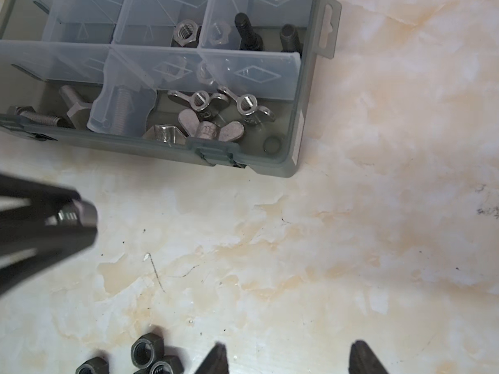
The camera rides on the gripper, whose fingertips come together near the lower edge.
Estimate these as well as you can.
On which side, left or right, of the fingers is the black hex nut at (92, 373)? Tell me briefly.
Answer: Left for the black hex nut at (92, 373).
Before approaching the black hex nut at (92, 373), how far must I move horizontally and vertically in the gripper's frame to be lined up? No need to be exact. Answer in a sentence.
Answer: It's 15 cm left and 13 cm down.
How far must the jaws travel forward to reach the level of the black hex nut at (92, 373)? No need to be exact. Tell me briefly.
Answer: 8 cm forward.
